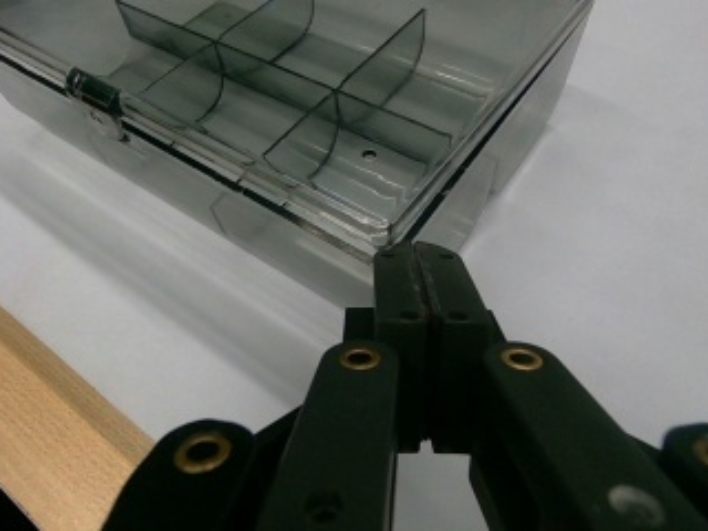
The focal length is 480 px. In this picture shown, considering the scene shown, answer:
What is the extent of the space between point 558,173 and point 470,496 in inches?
4.52

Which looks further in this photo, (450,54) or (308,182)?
(450,54)

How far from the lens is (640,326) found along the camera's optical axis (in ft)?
0.450

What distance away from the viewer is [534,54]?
5.28 inches

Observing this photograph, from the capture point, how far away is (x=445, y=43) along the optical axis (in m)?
0.197

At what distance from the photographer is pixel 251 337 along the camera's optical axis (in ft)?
0.476

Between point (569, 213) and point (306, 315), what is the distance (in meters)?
0.095

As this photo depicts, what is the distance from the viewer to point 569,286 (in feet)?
0.479

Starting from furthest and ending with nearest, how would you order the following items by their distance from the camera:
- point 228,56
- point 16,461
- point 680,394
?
point 228,56, point 16,461, point 680,394

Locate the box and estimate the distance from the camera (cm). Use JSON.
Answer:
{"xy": [271, 109], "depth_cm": 19.4}

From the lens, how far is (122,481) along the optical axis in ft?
0.467

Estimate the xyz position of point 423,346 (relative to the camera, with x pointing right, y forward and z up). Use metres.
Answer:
(0.011, 0.077, -0.013)

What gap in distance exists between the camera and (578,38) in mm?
158

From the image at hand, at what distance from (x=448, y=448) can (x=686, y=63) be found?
0.210 m

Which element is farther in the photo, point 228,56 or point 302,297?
point 228,56

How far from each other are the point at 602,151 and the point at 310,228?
128 mm

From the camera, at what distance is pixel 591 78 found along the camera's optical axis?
198 millimetres

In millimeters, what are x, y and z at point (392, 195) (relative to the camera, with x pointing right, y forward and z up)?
(14, 169, 25)
